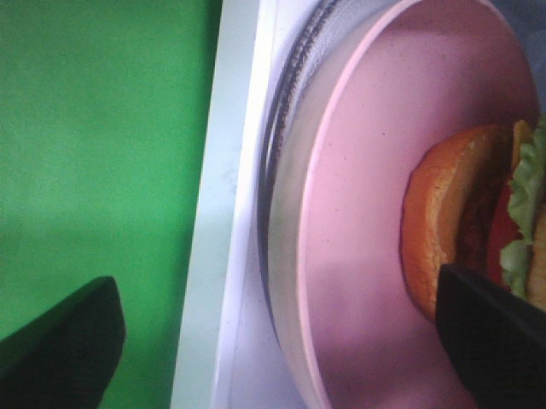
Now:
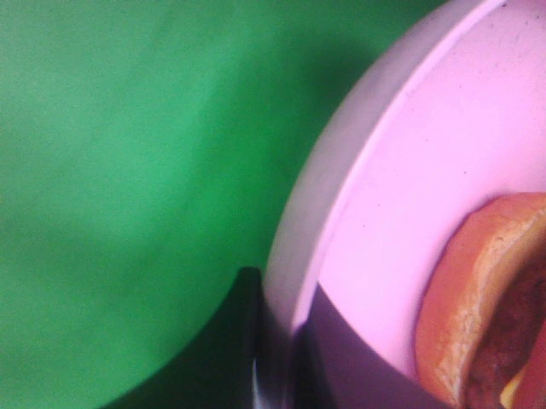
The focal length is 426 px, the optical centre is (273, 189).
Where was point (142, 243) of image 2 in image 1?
out of view
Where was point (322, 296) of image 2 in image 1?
on the gripper
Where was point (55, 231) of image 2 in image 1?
out of view
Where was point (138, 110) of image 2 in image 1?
out of view
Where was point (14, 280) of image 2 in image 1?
out of view
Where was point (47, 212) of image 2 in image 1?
out of view
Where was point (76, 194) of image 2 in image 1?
out of view
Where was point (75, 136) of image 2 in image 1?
out of view
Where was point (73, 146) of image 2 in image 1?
out of view
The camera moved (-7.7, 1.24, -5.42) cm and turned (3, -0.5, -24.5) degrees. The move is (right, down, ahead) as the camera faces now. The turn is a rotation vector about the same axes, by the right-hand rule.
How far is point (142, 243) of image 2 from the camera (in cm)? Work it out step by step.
Same point in image 1: out of view, so can't triangulate
Depth ≈ 18.2 cm
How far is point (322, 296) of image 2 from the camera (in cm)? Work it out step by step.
Same point in image 1: it moves with the camera, so can't triangulate
Depth ≈ 10.1 cm
